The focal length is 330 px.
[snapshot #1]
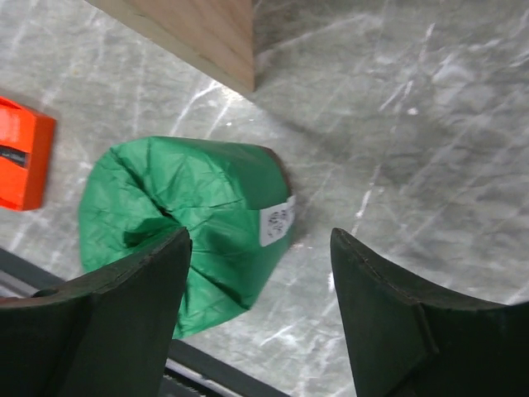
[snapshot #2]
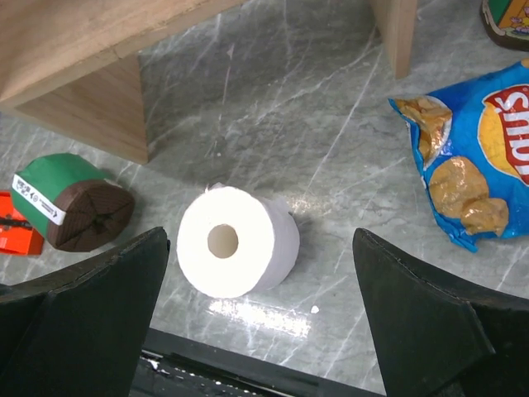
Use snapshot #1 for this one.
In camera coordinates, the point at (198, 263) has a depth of 6.2 in.
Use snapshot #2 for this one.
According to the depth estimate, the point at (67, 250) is 16.7 in from the camera.
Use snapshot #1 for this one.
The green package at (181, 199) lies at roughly 6.2 in from the camera.
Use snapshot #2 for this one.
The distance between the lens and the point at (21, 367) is 2.6 in.
